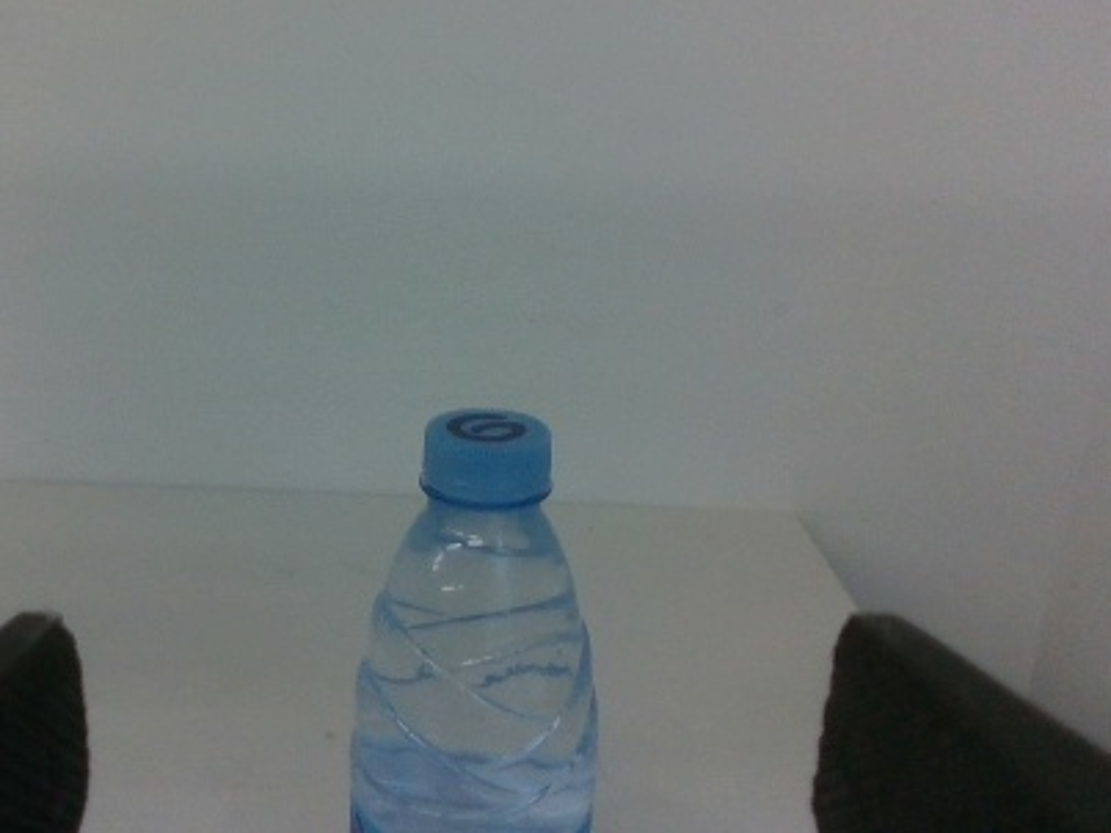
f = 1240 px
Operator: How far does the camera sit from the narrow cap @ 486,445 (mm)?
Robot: approximately 298 millimeters
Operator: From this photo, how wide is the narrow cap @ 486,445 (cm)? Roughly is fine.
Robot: approximately 3 centimeters
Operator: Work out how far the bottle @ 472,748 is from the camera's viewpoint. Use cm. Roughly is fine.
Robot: approximately 30 centimeters
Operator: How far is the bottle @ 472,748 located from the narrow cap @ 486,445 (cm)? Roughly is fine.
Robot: approximately 7 centimeters
